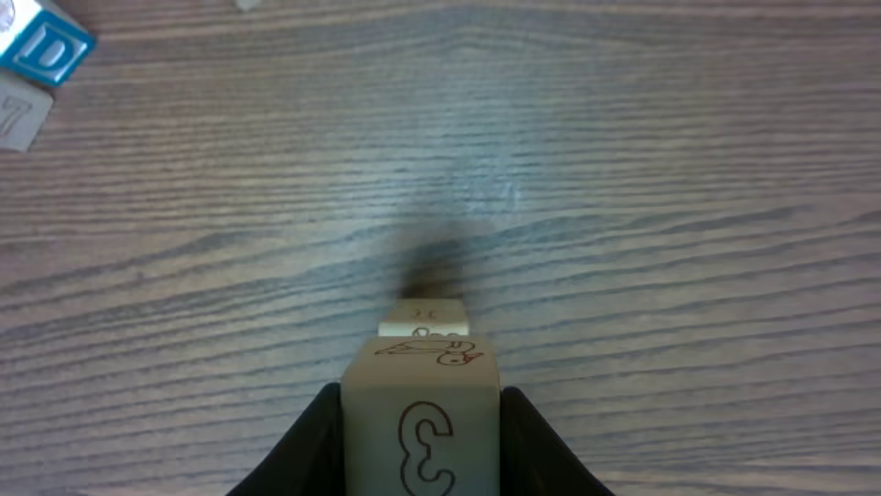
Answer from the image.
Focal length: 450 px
If an ultrasonic sensor beside the lens pinged both, which echo would return first: the numbered cube at pixel (25, 104) or the small pale wooden cube at pixel (420, 380)? -> The small pale wooden cube
If you rotated this photo by 180 degrees, would the small pale wooden cube at pixel (420, 380) be the lower of the two, compared with the numbered cube at pixel (25, 104)? -> No
If the camera focused exactly on the small pale wooden cube at pixel (420, 380), would the numbered cube at pixel (25, 104) be blurred because it lies behind the focus or in front of the focus? -> Behind the focus
With the camera turned upside down around its lens axis, which side of the numbered cube at pixel (25, 104) would the small pale wooden cube at pixel (420, 380) be on, right or left? -> Left
If the image were rotated 180 degrees, which side of the small pale wooden cube at pixel (420, 380) would the blue-faced cube at pixel (47, 43) be on, left or right? -> Right
